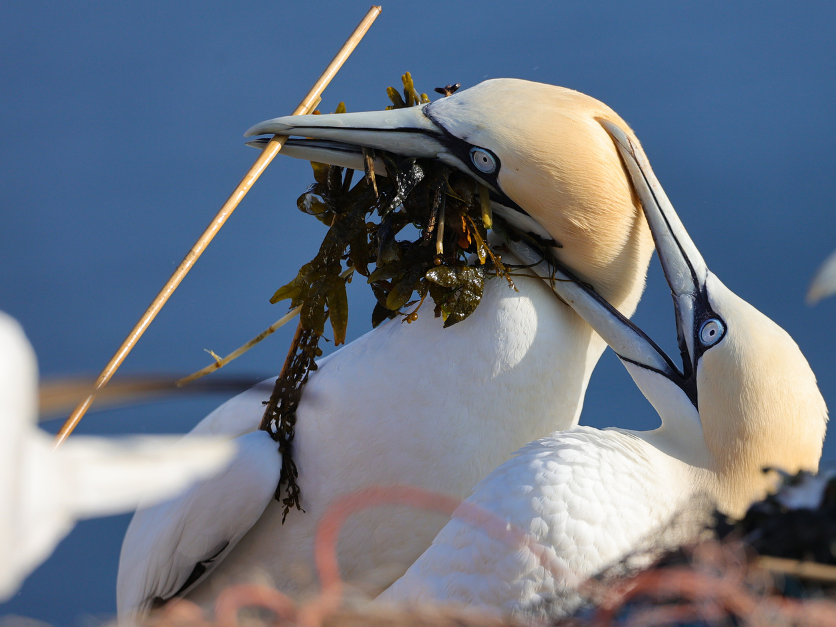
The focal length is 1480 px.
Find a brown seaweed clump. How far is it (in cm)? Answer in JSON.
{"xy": [387, 250], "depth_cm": 75.7}
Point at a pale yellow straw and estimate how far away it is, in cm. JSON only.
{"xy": [218, 226], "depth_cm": 80.9}
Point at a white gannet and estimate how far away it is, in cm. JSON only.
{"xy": [418, 363], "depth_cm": 77.5}
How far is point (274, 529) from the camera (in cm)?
80.1
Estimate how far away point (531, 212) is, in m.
0.76
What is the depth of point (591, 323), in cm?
78.9
